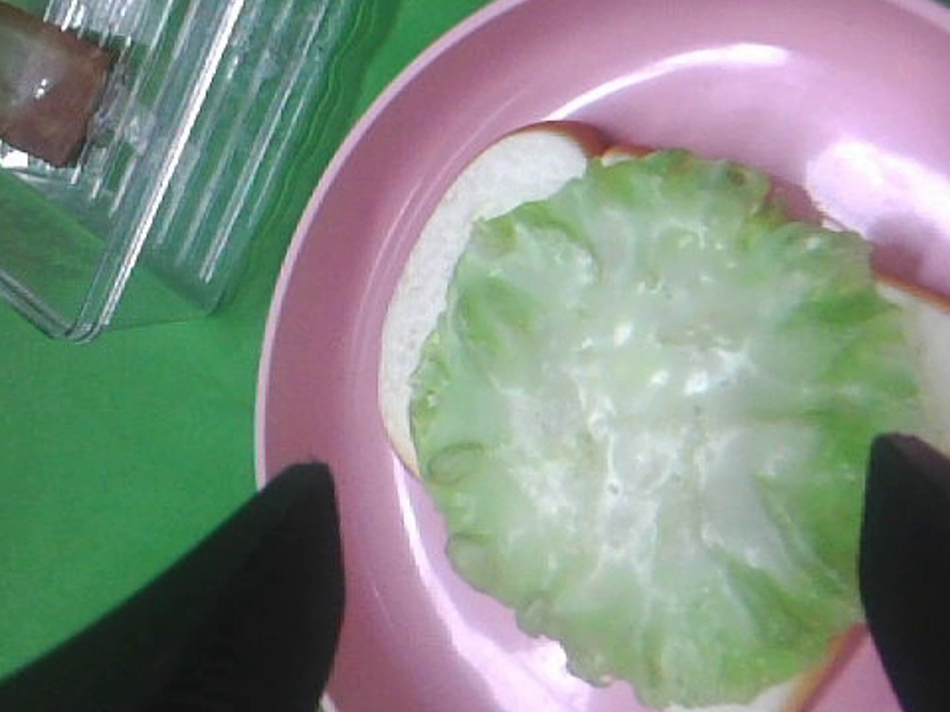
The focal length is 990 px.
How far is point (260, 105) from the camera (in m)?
0.301
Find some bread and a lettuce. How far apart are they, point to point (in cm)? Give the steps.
Bread: at (937, 356), depth ≈ 19.5 cm
Lettuce: at (669, 414), depth ≈ 21.4 cm
Difference across the image ≈ 5.3 cm
Depth difference = 21.4 − 19.5 = 1.9 cm
Total distance = √(difference across the image² + depth difference²) = √(5.3² + 1.9²) = 5.6 cm
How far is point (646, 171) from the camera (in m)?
0.223
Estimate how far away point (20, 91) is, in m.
0.322
